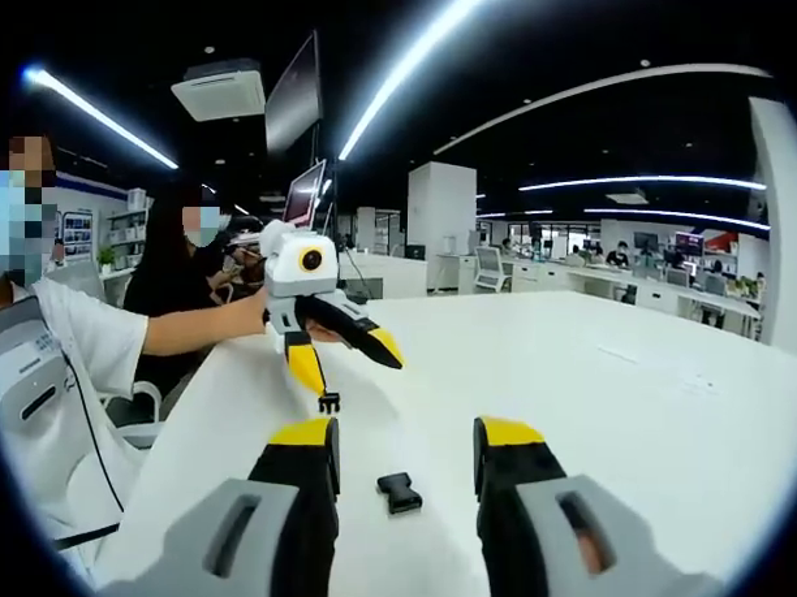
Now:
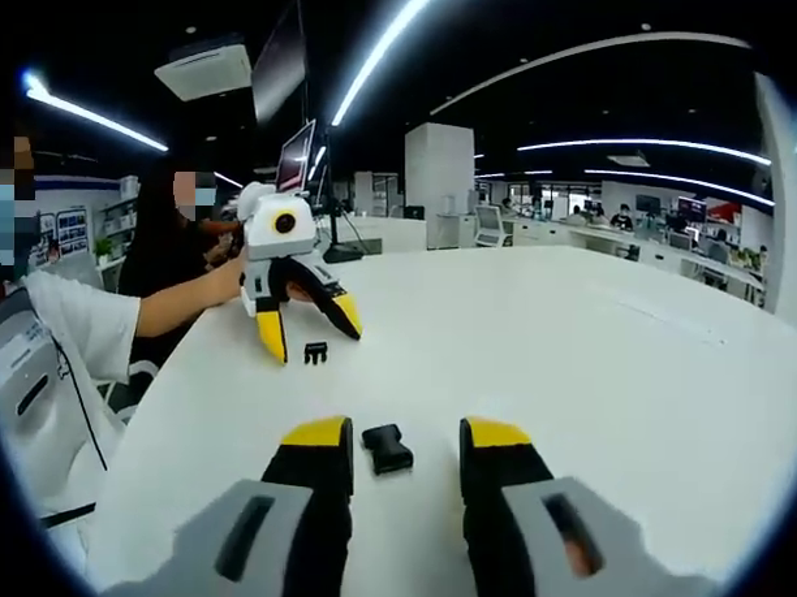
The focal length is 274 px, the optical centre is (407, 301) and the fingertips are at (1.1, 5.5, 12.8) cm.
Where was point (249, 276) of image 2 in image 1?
[274, 312]
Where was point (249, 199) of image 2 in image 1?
[272, 236]
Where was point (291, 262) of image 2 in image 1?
[315, 300]
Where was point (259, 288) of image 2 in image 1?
[287, 323]
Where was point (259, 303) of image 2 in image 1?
[289, 338]
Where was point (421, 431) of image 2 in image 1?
[432, 477]
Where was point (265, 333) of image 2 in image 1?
[297, 368]
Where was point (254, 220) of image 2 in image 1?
[280, 256]
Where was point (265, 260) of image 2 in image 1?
[289, 298]
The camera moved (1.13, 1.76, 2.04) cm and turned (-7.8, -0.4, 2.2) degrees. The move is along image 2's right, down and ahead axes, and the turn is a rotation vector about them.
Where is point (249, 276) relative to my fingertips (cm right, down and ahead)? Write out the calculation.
In image 1: (274, 312)
Lens distortion: too large to triangulate
Depth ≈ 24.2 cm
Right of the camera ≈ -15.9 cm
Down from the camera ≈ -2.6 cm
From the fingertips = (right, down, depth) - fingertips = (-15.9, -2.6, 24.2) - (1.1, 5.5, 12.8) = (-17.0, -8.1, 11.4) cm
Between the fingers? no
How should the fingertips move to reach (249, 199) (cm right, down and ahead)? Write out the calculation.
In image 1: (272, 236)
Lens distortion: too large to triangulate
Depth ≈ 24.3 cm
Right of the camera ≈ -16.9 cm
Down from the camera ≈ -11.0 cm
From the fingertips = (right, down, depth) - fingertips = (-16.9, -11.0, 24.3) - (1.1, 5.5, 12.8) = (-18.0, -16.5, 11.5) cm
Between the fingers? no
